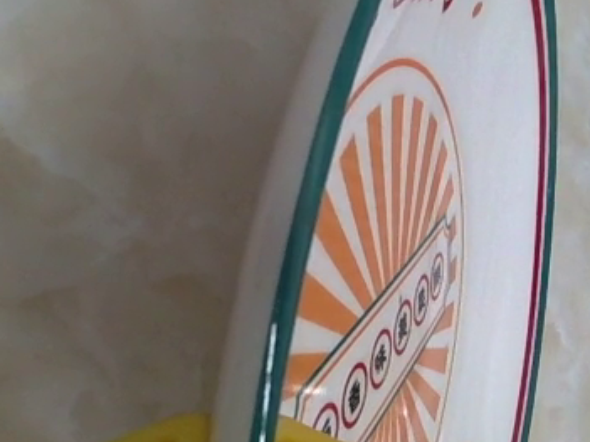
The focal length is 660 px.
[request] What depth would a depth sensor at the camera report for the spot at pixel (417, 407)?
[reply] roughly 6.7 inches
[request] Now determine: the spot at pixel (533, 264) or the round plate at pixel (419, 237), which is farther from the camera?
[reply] the spot at pixel (533, 264)
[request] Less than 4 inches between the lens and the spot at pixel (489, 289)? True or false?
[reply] false
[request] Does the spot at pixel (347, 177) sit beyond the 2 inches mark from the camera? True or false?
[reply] true
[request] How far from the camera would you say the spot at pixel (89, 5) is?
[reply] roughly 5.3 inches
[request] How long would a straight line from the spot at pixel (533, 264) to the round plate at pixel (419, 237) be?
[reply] roughly 3.1 inches
